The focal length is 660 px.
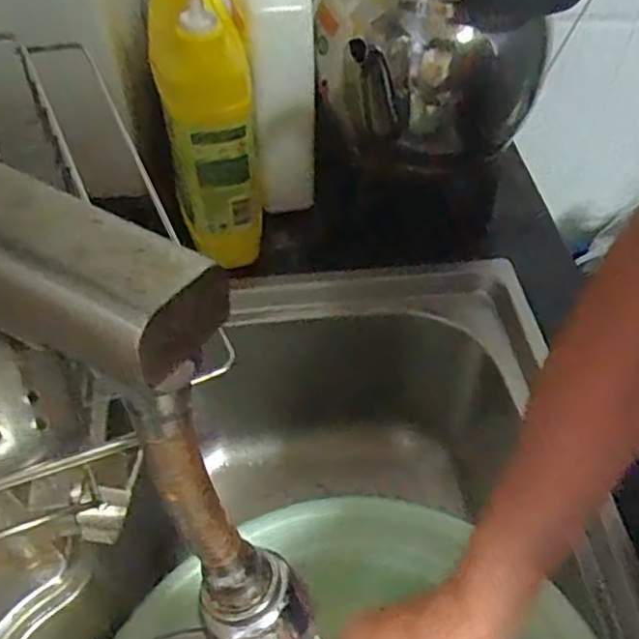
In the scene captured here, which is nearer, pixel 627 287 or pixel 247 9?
pixel 627 287

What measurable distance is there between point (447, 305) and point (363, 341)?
3.40 inches

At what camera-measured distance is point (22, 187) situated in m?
0.150

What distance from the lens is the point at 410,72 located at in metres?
0.540

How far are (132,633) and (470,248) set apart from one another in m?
0.456

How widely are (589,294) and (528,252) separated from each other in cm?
33.4

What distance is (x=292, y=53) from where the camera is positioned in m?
0.546

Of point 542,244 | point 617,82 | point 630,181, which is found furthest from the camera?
point 630,181

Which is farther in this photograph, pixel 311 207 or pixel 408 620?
pixel 311 207

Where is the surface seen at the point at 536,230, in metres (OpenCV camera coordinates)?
(0.218, -0.089, 0.652)

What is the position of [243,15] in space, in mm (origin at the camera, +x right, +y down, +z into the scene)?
(-55, -225, 509)

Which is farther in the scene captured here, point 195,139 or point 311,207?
point 311,207

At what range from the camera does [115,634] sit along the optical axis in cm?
47.8

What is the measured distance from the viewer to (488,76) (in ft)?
1.816

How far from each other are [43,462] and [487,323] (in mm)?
462

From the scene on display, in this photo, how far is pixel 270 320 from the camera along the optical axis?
1.937 ft

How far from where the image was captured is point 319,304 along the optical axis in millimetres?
591

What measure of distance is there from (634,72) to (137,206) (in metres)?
0.612

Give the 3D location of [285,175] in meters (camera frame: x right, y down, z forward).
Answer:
(-0.030, -0.131, 0.615)

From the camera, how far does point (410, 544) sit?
503mm

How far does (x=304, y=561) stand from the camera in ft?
1.740

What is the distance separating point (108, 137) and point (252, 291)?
0.168 meters

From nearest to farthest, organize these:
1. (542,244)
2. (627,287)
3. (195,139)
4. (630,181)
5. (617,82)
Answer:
(627,287), (195,139), (542,244), (617,82), (630,181)
